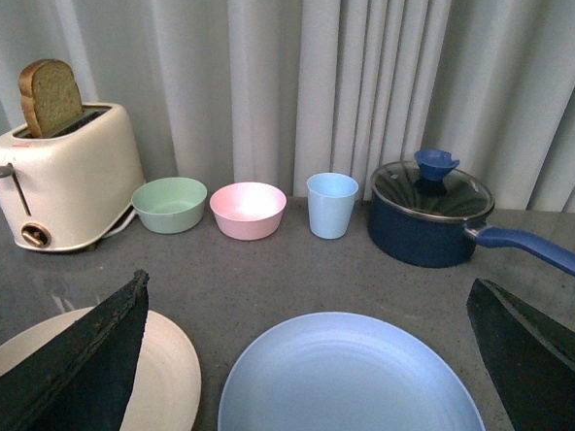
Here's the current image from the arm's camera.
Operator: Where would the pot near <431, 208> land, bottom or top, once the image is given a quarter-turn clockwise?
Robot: bottom
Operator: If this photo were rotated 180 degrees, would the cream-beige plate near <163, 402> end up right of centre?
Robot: yes
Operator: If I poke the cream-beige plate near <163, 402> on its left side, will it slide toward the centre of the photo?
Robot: yes
